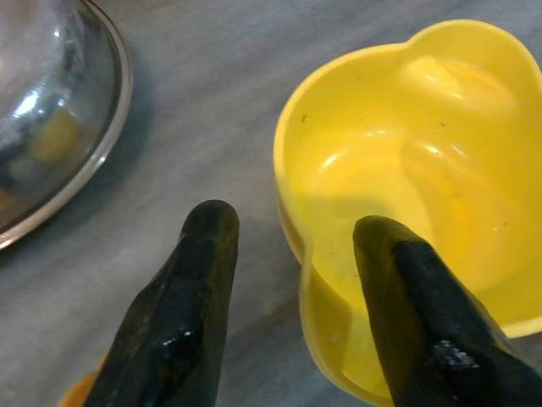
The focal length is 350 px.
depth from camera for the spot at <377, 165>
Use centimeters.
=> 16.9 cm.
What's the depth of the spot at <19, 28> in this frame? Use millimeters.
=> Estimated at 147 mm.
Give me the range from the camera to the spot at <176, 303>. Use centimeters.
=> It's about 6.1 cm away.
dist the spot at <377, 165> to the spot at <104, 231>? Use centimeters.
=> About 14.0 cm.
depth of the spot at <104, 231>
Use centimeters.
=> I'd estimate 17.3 cm.
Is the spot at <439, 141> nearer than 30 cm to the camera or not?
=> Yes
